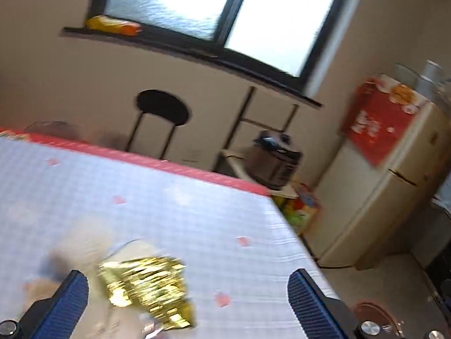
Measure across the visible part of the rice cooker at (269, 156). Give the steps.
True size ≈ 26.0 cm
Edge pixels: (252, 146), (294, 171)
Size in the image = √((294 - 252)² + (171 - 146)²) = 49 px
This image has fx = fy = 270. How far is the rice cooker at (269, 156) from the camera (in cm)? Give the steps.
Depth = focal length · true size / size in the image = 270 · 26.0 / 49 = 143.3 cm
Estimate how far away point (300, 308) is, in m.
0.099
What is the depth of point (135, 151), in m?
1.528
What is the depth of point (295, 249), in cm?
54.9
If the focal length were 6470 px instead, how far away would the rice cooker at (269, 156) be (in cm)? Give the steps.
Depth = focal length · true size / size in the image = 6470 · 26.0 / 49 = 3433.1 cm
